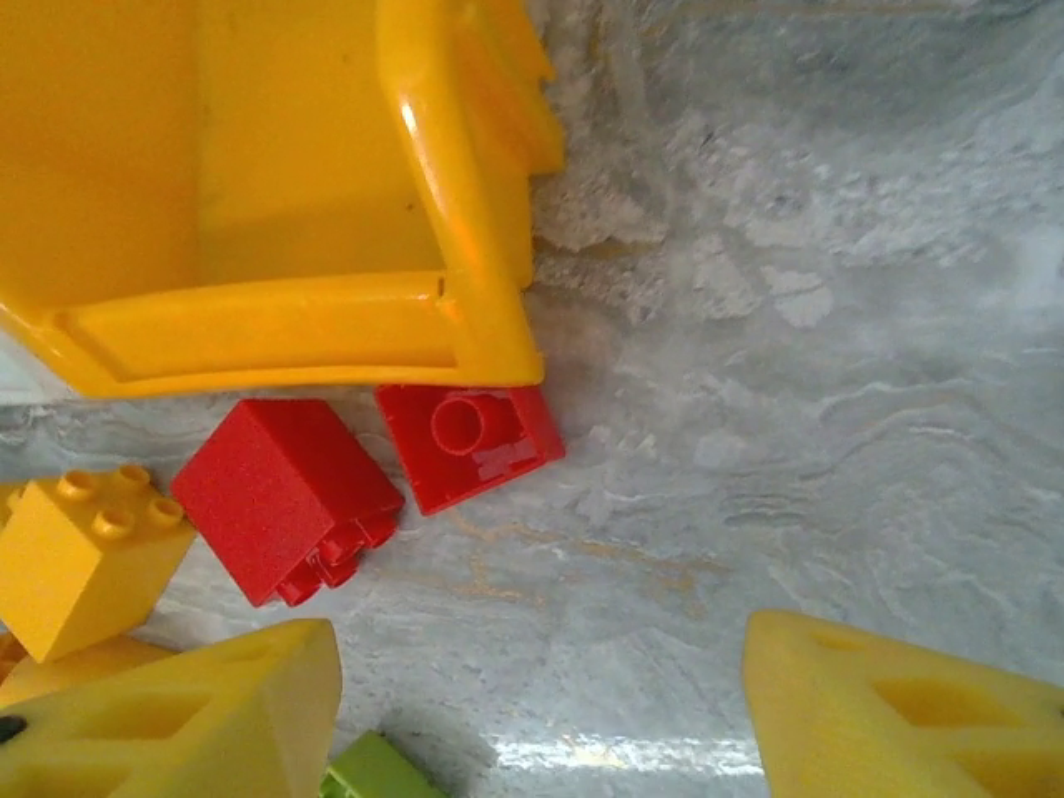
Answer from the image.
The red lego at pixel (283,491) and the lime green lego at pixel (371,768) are 0.074 m apart.
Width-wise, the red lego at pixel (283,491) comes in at 0.043 m.
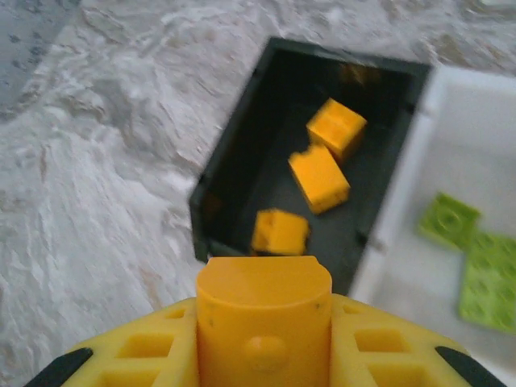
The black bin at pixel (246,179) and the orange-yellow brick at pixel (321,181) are 0.065 m apart.
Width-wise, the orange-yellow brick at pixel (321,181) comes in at 0.033 m.
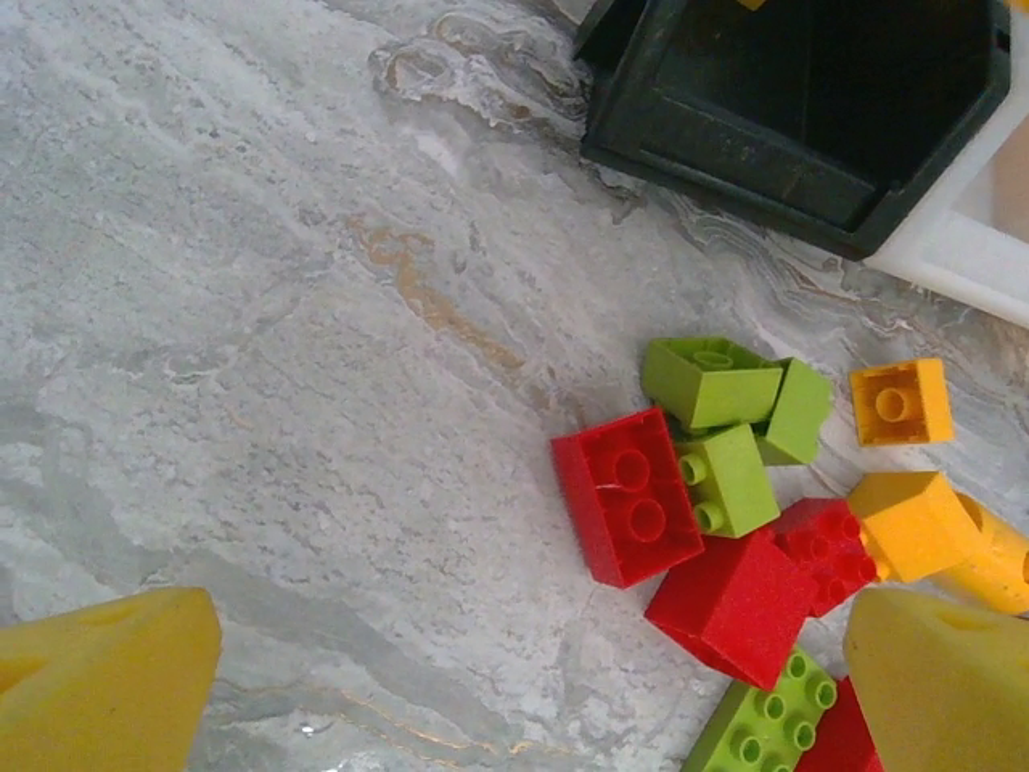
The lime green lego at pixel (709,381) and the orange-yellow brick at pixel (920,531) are 0.109 m apart.
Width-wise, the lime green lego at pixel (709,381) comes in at 0.044 m.
